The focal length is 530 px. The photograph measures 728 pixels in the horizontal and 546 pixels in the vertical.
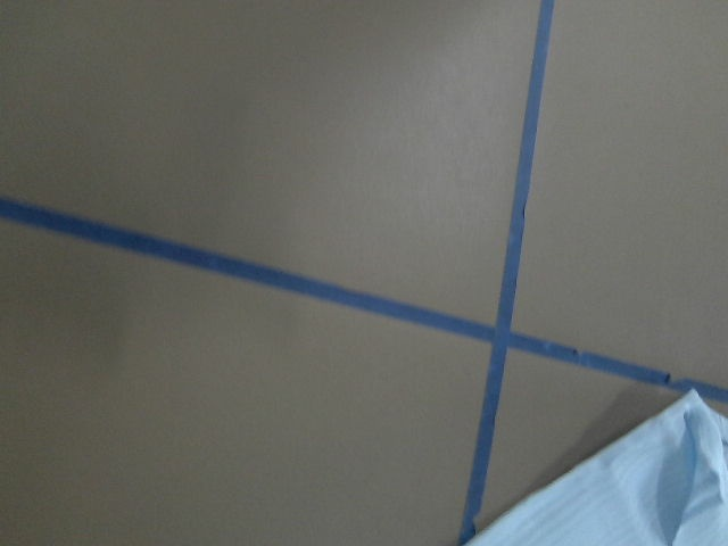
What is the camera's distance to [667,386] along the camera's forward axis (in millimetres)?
332

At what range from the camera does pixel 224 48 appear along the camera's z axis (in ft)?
0.906

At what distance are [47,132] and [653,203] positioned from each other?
358mm

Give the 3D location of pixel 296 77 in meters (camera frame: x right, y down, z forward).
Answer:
(-0.037, -0.107, 0.286)

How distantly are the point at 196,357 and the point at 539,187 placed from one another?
0.223m

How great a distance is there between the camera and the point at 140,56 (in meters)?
0.262

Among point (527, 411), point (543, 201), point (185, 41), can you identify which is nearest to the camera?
point (185, 41)

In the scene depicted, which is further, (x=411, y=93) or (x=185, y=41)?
(x=411, y=93)

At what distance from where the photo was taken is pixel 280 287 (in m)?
0.264

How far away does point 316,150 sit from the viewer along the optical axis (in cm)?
28.3

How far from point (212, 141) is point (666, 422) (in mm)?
310

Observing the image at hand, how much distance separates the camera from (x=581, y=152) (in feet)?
1.123

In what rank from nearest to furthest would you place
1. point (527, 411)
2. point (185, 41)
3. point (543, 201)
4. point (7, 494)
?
point (7, 494)
point (185, 41)
point (527, 411)
point (543, 201)

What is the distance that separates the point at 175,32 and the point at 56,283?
13.9cm

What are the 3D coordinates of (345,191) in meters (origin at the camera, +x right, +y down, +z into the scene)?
(-0.010, -0.045, 0.285)

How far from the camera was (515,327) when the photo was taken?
0.304m

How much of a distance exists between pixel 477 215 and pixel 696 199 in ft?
0.581

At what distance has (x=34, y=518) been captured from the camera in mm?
219

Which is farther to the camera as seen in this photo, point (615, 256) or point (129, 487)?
point (615, 256)

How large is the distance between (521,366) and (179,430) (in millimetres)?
185

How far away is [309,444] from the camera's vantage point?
0.259 m

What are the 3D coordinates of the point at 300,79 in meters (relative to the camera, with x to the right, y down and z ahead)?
(-0.034, -0.107, 0.287)
